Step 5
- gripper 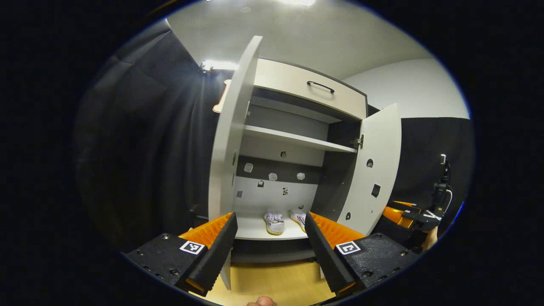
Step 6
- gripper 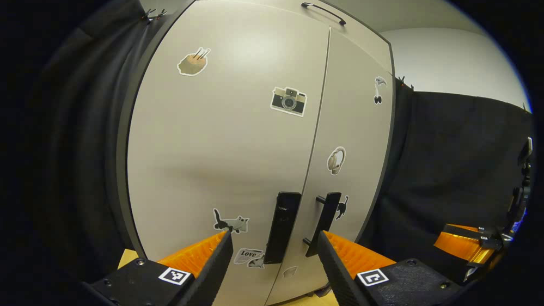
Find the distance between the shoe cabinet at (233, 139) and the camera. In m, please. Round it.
That's 0.26 m.
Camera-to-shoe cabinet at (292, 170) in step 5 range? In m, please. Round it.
About 0.70 m from the camera.
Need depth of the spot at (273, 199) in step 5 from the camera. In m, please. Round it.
Depth: 0.70 m.
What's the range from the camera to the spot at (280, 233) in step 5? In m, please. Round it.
0.46 m or so.
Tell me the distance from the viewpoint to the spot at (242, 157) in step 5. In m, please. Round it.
0.65 m.
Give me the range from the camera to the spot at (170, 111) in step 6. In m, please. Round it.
That's 0.21 m.
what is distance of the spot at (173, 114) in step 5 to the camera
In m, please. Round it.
Roughly 0.58 m from the viewpoint.
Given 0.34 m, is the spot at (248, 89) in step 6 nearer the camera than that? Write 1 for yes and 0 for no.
1
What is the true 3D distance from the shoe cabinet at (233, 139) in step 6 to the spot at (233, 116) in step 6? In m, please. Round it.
roughly 0.04 m
